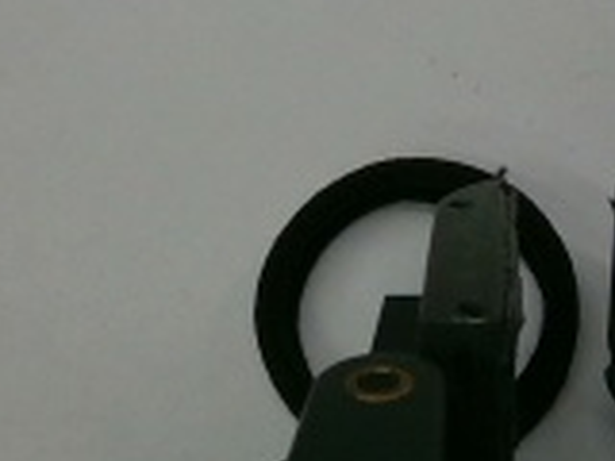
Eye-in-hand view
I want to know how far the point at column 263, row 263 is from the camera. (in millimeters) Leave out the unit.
133
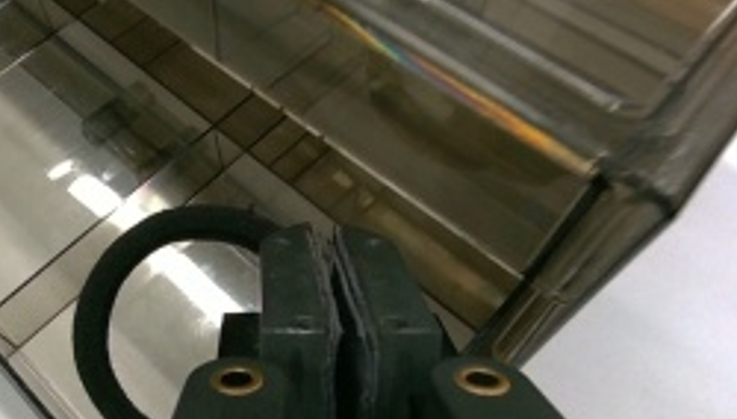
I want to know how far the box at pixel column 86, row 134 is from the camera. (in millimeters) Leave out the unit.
208
